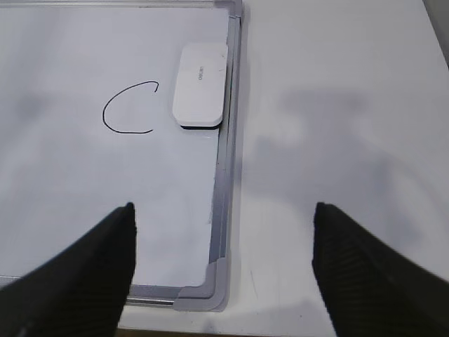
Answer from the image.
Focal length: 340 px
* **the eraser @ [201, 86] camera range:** 17 inches.
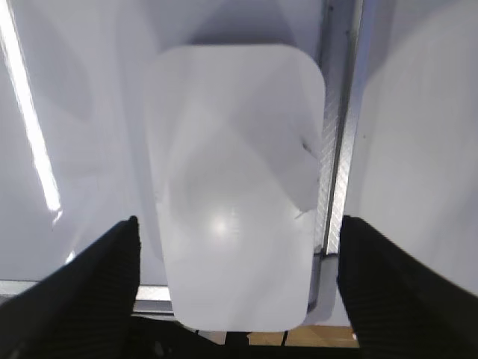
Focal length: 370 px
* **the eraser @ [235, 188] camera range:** 5 inches.
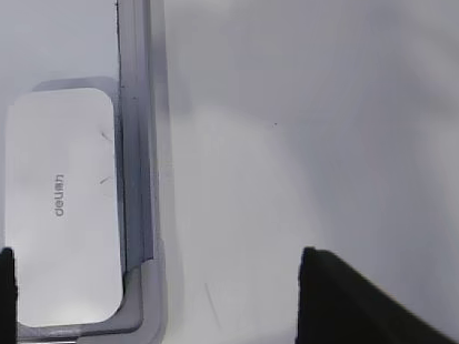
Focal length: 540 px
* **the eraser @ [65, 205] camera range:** 12 inches.
